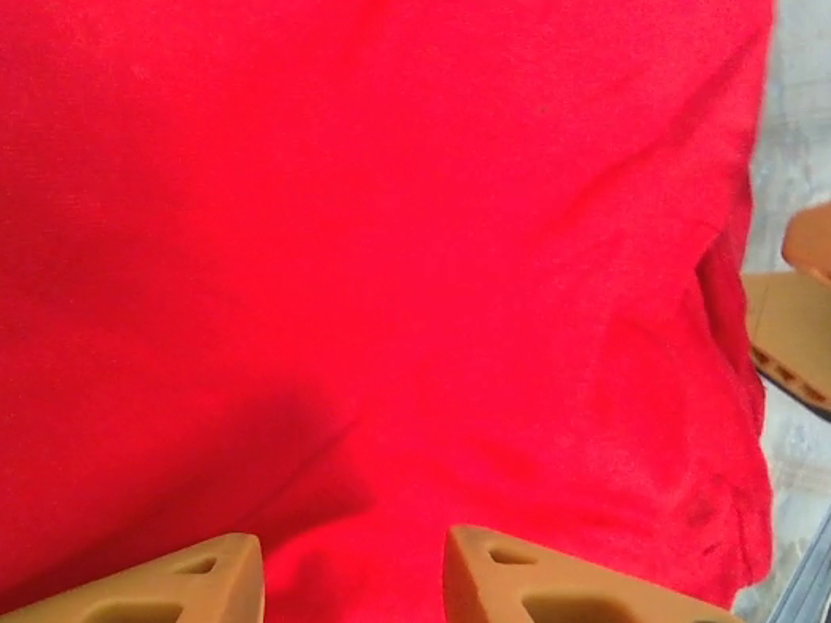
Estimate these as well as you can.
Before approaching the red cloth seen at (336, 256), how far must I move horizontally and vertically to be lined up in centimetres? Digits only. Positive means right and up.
-0.2, 3.6

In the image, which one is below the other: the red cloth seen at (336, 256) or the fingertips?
the fingertips

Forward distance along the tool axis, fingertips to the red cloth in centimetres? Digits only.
3.3

